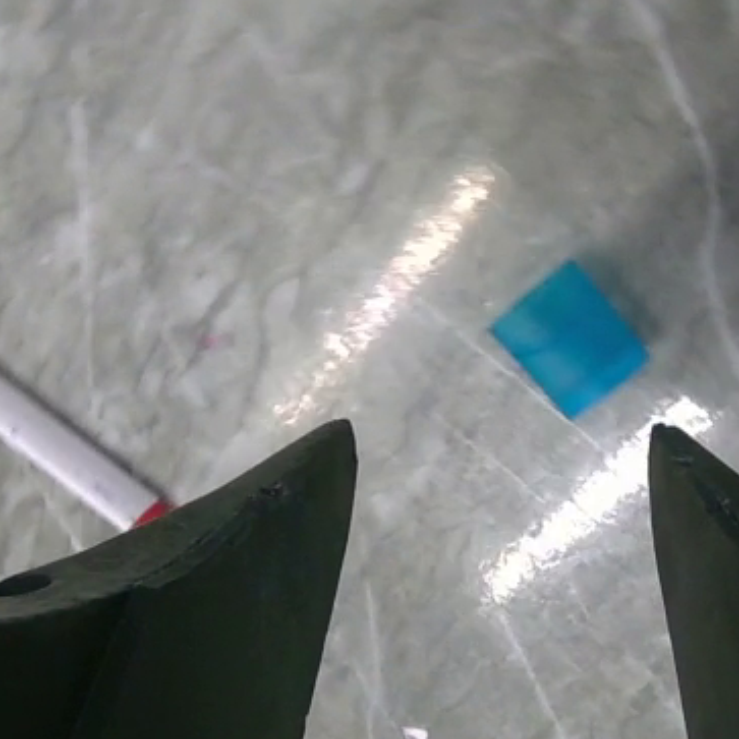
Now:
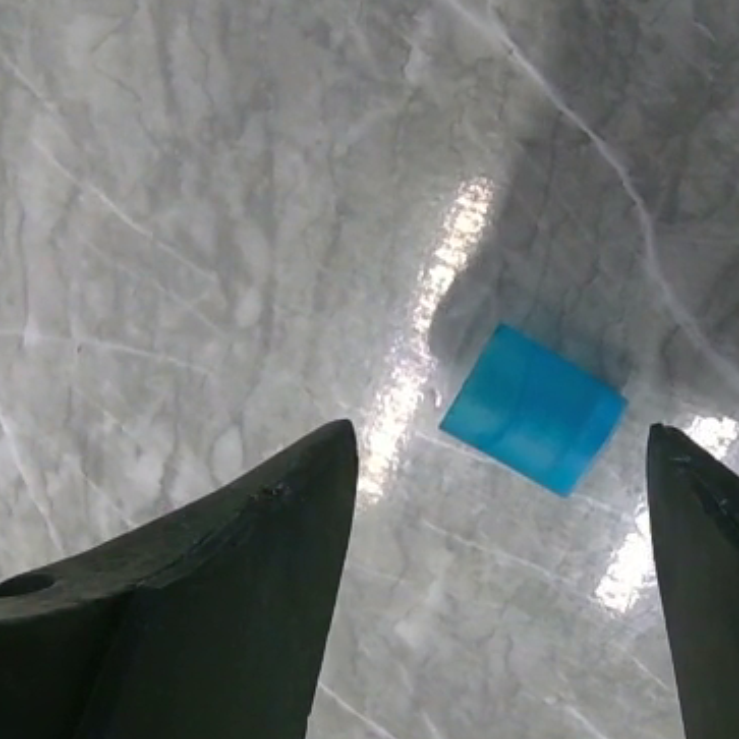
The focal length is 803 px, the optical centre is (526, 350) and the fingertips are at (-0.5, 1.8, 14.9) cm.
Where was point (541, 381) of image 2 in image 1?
[587, 317]
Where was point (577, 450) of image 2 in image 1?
[595, 383]
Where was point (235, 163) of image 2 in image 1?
[390, 54]
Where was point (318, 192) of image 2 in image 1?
[454, 102]
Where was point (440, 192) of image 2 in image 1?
[558, 137]
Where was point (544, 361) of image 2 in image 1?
[594, 302]
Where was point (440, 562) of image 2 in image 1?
[434, 451]
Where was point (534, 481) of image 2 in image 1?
[548, 400]
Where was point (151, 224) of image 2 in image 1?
[294, 80]
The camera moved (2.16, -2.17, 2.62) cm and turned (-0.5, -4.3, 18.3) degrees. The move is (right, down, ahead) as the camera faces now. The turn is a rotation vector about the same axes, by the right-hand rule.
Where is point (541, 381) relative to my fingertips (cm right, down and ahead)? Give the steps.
In image 1: (587, 317)
Lens distortion: small
Without the rotation = (587, 317) rotated by (0.5, 4.3, -18.3) degrees = (632, 283)
Disparity in y = 283 − 381 = -98 px
Pixels from centre = 283 − 350 = -67 px
Depth = (focal length × move down − pixels from centre × move ahead) ÷ disparity = (803 × (-2.17) − (-67) × 2.62) ÷ (-98) = (-1742.51 − (-175.54)) ÷ (-98) = -1566.97 ÷ (-98) = 16.0 cm
Right of the camera = (x − centre x) × depth ÷ focal length = (541 − 526) × 16.0 ÷ 803 = 0.3 cm
Down from the camera = (y − centre y) × depth ÷ focal length = (381 − 350) × 16.0 ÷ 803 = 0.6 cm
From the fingertips = (right, down, depth) − fingertips = (0.3, 0.6, 16.0) − (-0.5, 1.8, 14.9) = (0.8, -1.2, 1.1) cm
Between the fingers? no
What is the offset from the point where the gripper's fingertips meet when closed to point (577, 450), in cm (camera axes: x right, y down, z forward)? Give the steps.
In image 1: (595, 383)
Lens distortion: small
Without the rotation = (595, 383) rotated by (0.5, 4.3, -18.3) degrees = (661, 343)
Disparity in y = 343 − 450 = -107 px
Pixels from centre = 343 − 350 = -7 px
Depth = (focal length × move down − pixels from centre × move ahead) ÷ disparity = (803 × (-2.17) − (-7) × 2.62) ÷ (-107) = (-1742.51 − (-18.34)) ÷ (-107) = -1724.17 ÷ (-107) = 16.1 cm
Right of the camera = (x − centre x) × depth ÷ focal length = (577 − 526) × 16.1 ÷ 803 = 1.0 cm
Down from the camera = (y − centre y) × depth ÷ focal length = (450 − 350) × 16.1 ÷ 803 = 2.0 cm
From the fingertips = (right, down, depth) − fingertips = (1.0, 2.0, 16.1) − (-0.5, 1.8, 14.9) = (1.5, 0.2, 1.2) cm
Between the fingers? maybe
